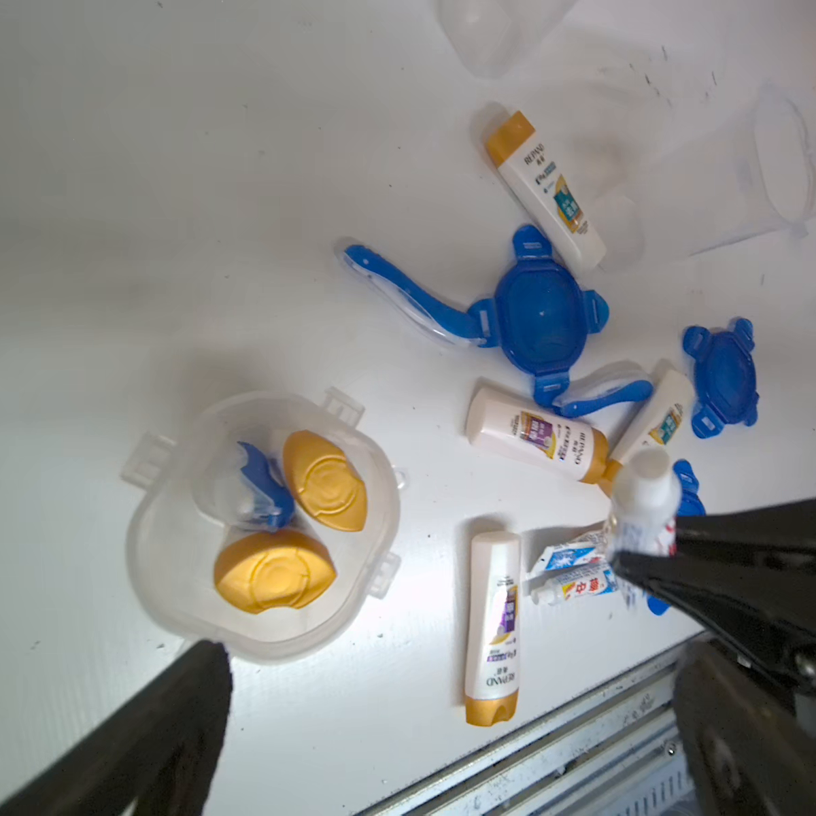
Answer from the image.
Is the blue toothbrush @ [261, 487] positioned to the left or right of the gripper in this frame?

My answer: left.

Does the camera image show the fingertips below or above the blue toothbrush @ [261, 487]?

The fingertips appear below the blue toothbrush @ [261, 487] in the camera image.

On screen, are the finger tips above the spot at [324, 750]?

Yes.

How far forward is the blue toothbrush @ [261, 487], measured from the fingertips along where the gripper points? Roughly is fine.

8 centimetres along the approach axis.

